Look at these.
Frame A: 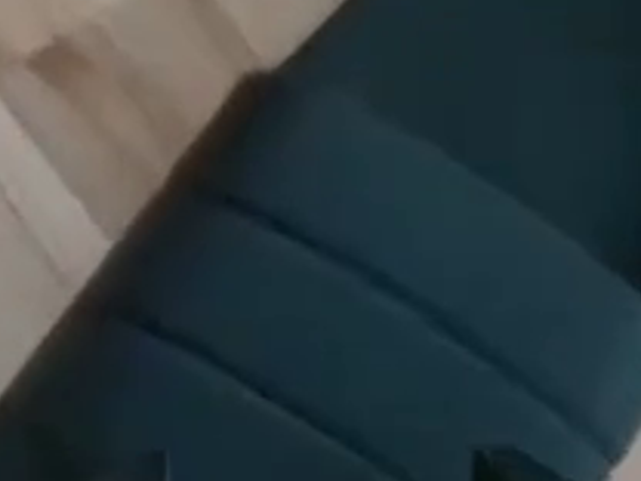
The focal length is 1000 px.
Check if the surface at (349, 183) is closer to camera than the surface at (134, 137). yes
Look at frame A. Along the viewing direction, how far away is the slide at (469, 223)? approximately 0.192 m
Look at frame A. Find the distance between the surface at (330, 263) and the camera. approximately 0.184 m
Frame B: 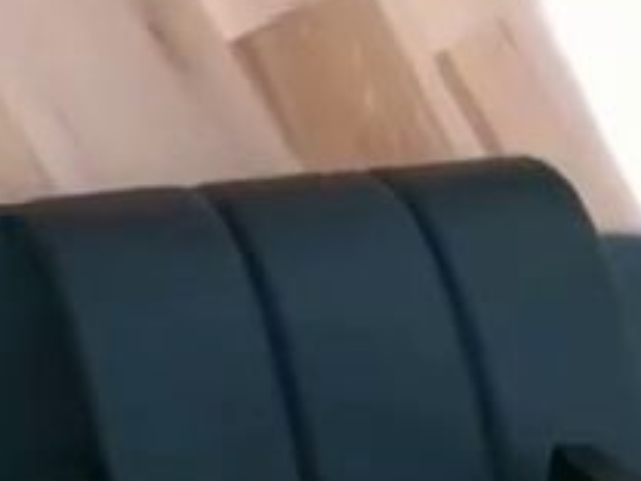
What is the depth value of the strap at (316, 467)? approximately 0.111 m
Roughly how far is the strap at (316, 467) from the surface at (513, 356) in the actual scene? approximately 0.029 m
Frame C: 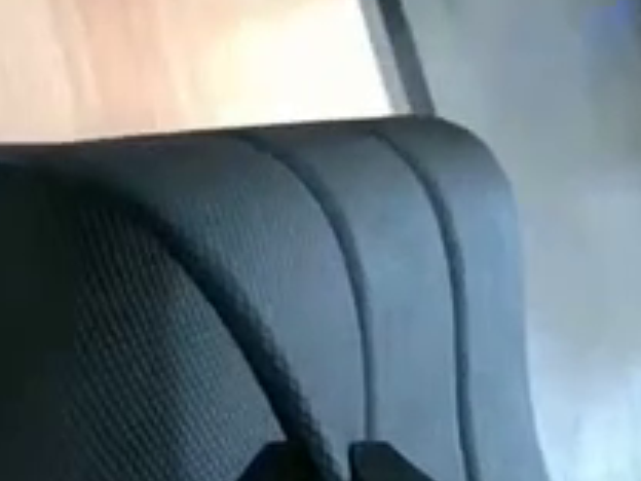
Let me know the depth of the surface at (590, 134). approximately 2.404 m
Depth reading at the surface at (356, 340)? approximately 0.130 m
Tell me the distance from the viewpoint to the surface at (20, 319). approximately 0.114 m
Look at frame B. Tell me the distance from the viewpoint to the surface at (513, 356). approximately 0.123 m
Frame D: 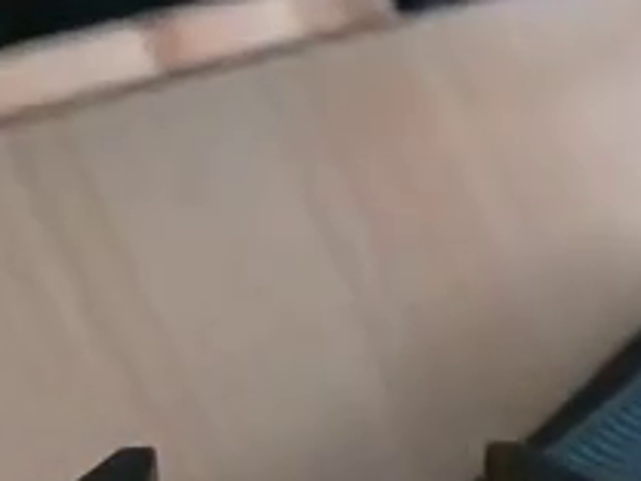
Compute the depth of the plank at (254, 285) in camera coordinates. approximately 0.164 m
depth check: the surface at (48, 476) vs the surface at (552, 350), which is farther the surface at (552, 350)
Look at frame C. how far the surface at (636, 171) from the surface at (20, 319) approximately 2.520 m
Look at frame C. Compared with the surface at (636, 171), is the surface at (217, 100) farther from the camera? no
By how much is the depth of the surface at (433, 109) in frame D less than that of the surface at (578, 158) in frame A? 0.051 m
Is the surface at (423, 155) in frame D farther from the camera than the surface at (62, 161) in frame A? no
